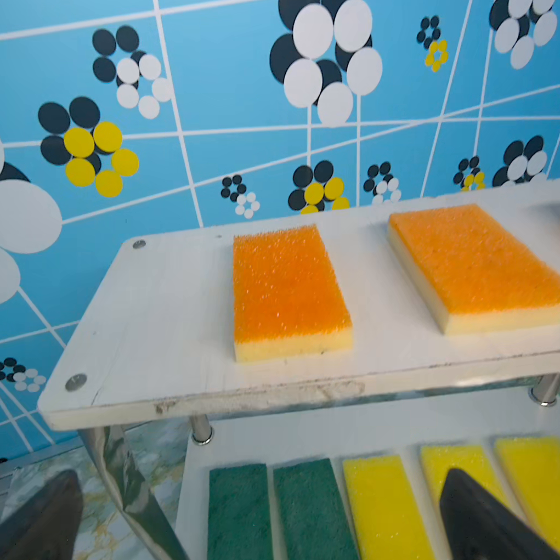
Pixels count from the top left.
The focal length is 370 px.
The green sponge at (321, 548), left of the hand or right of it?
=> right
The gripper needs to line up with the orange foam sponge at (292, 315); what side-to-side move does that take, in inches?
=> right: 0.9 in
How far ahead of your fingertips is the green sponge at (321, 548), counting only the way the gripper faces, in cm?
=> 15.3 cm
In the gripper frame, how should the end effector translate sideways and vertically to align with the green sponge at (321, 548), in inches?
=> right: 2.6 in; down: 11.9 in
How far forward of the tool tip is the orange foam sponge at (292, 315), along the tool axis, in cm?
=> 12.4 cm
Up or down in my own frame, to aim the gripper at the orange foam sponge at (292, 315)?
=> down
